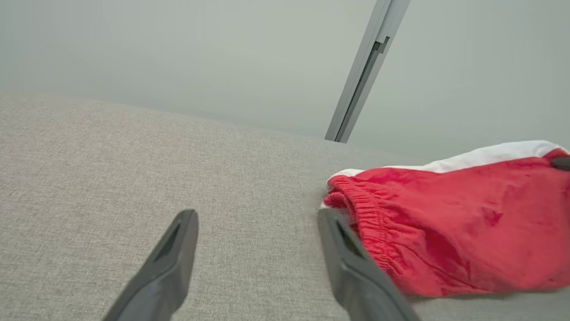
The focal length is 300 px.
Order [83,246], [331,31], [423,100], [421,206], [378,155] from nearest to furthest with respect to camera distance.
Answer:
[83,246] → [421,206] → [378,155] → [331,31] → [423,100]

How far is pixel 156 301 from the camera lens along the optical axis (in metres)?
0.07

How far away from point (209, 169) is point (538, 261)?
299mm

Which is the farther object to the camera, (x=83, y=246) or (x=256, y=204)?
(x=256, y=204)

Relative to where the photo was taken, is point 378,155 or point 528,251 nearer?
point 528,251

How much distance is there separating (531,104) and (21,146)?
3.274 feet

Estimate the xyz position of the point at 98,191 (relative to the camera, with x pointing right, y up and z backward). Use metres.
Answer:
(-0.148, -0.025, -0.232)

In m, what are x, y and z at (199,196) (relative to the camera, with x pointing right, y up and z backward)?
(-0.073, -0.031, -0.257)

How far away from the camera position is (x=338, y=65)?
0.68 m

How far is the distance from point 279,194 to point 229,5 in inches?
18.30

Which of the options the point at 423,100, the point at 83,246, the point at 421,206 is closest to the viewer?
the point at 83,246

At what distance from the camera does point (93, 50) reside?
604 millimetres

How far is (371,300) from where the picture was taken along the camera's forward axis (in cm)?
6.9

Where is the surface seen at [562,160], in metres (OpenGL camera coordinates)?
(0.286, 0.000, -0.324)

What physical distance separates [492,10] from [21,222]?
84.8cm

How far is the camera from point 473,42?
69.3cm

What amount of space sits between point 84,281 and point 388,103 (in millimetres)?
714

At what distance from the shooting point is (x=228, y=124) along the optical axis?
0.43 metres

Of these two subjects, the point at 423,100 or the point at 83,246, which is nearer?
the point at 83,246

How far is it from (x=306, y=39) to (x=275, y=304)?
1.877 ft

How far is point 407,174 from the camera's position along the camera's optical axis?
30.8 cm

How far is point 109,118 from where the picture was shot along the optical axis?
0.35 meters

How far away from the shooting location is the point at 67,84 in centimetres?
62.7
